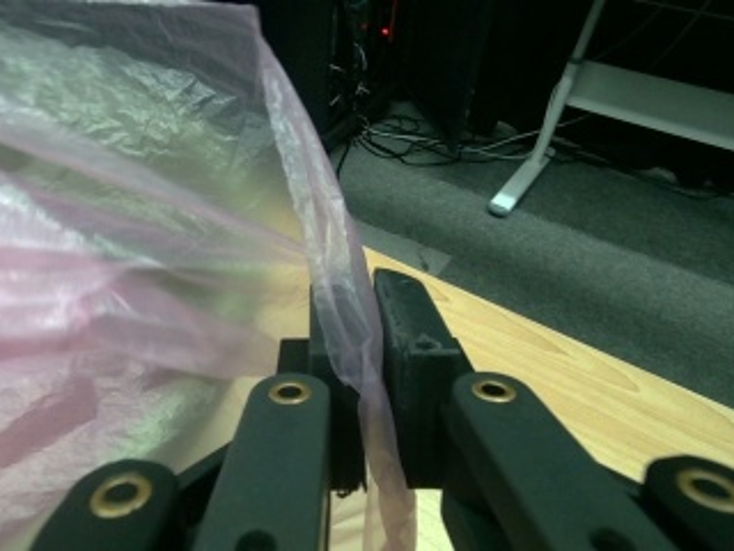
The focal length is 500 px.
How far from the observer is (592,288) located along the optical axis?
143.1cm

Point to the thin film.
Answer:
(342, 311)

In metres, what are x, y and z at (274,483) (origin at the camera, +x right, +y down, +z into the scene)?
(-0.010, 0.023, 0.054)

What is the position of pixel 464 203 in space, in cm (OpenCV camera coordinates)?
(31.3, -23.6, 166.2)

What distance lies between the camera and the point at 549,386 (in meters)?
0.353

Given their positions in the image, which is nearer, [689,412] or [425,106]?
[689,412]

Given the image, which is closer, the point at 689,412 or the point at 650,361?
the point at 689,412

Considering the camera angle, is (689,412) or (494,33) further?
(494,33)

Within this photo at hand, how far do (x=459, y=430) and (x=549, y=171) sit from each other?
1.935 metres

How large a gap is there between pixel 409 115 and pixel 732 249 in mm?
1157

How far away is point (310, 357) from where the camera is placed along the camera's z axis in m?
0.084

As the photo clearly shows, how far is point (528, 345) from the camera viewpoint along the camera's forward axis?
37.8 cm

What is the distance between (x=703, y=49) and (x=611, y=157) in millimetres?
431

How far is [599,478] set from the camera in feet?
0.185

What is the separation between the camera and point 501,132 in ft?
6.388

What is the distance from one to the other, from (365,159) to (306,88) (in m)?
0.358

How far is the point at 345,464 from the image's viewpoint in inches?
3.25

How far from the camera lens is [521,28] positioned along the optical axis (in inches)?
64.94
